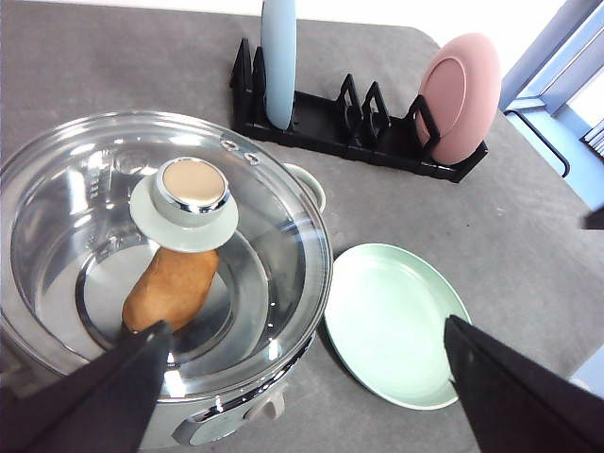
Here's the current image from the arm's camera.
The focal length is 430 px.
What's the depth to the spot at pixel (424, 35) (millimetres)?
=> 1120
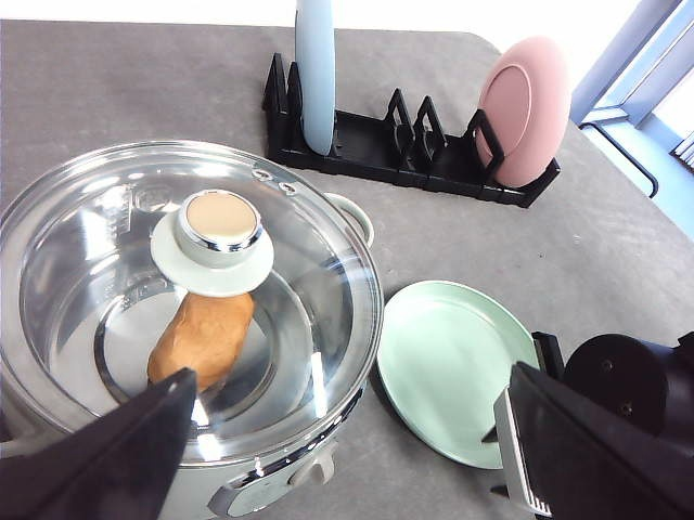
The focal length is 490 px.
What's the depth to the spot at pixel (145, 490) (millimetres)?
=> 99
